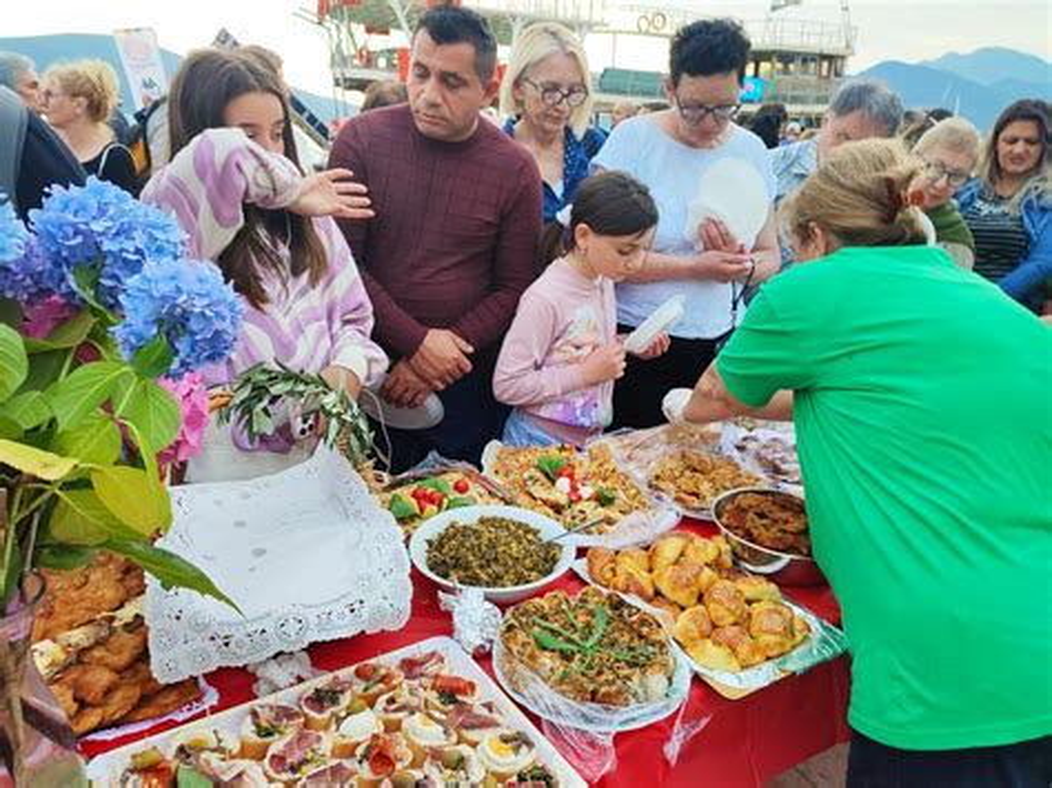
**i need the depth for the eyeglasses located at x=704, y=112
[feet]**
Approximately 8 feet.

**distance from the black trousers located at x=456, y=422 to the tray of pastries located at x=715, y=609? [feet]**
Approximately 3 feet.

**which of the black trousers located at x=456, y=422 and the tray of pastries located at x=715, y=609 does the camera see from farther away**
The black trousers.

**Measure the paper doily located at x=278, y=569 to the eyeglasses located at x=704, y=112, straight line. [feet]**
Approximately 5 feet.

